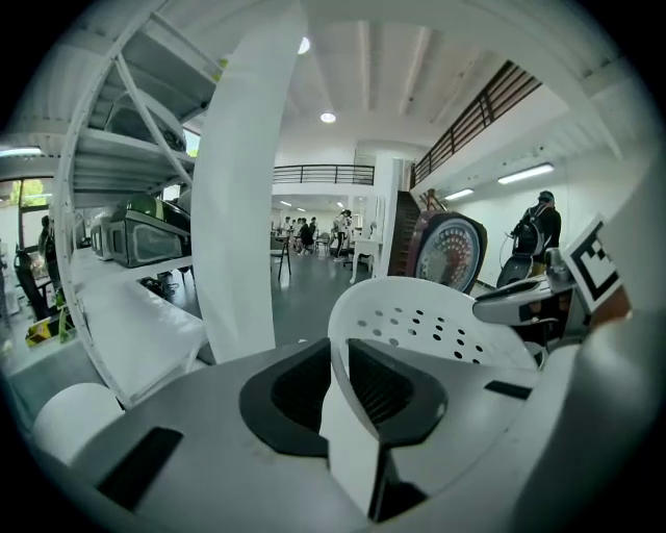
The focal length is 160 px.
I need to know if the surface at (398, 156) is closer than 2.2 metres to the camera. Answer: No
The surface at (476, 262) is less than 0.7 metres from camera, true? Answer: Yes
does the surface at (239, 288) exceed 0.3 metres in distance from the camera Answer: Yes
